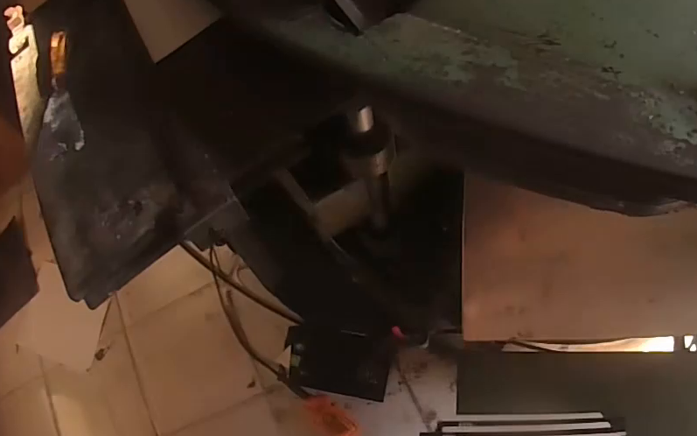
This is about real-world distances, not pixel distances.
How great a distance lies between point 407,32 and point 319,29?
64 mm

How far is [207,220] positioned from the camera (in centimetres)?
40.9

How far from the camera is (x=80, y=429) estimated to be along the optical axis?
1.116 meters

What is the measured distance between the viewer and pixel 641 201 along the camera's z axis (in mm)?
346

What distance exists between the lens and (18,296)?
1.258 meters

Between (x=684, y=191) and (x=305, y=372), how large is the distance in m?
0.928

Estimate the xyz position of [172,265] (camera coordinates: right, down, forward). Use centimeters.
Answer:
(-42.5, 10.1, 124.9)

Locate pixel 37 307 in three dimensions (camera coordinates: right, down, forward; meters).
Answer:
(-0.826, 0.195, 1.235)

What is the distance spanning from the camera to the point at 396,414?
1.069m

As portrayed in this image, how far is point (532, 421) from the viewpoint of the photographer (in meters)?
0.615

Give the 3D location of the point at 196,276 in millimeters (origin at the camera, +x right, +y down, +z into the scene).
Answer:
(-360, 126, 1238)

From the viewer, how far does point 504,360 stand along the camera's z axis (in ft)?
2.097

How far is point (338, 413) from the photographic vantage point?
1067 millimetres

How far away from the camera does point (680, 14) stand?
328 mm
